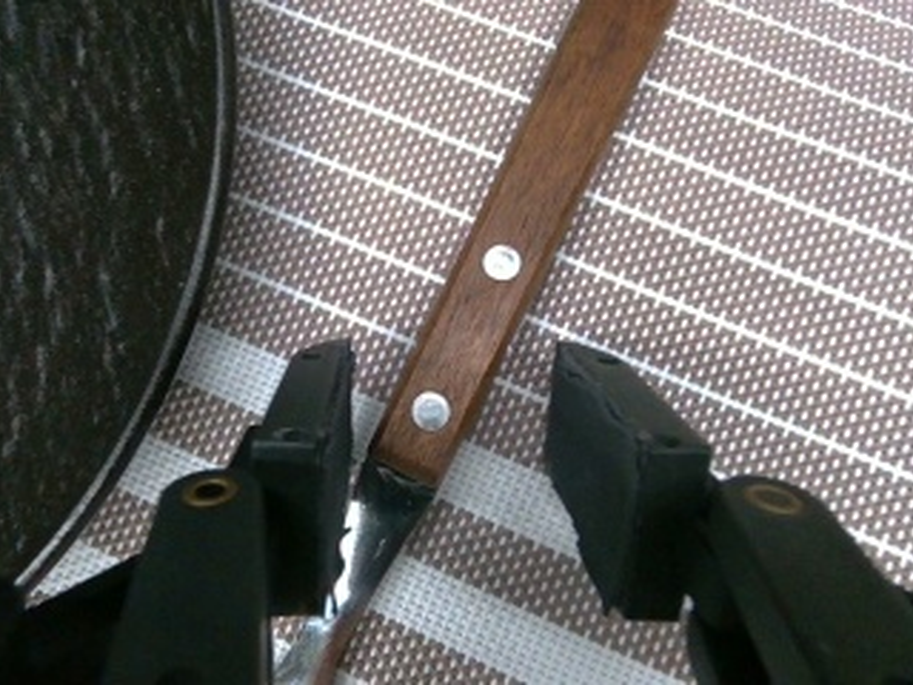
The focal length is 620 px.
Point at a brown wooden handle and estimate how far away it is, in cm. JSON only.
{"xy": [614, 27], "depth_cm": 10.8}
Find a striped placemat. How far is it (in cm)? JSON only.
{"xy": [774, 266], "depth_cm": 11.3}
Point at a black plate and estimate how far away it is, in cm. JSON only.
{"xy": [9, 127], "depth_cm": 11.1}
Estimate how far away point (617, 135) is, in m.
0.117
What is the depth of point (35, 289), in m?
0.106
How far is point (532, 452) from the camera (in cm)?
11.2
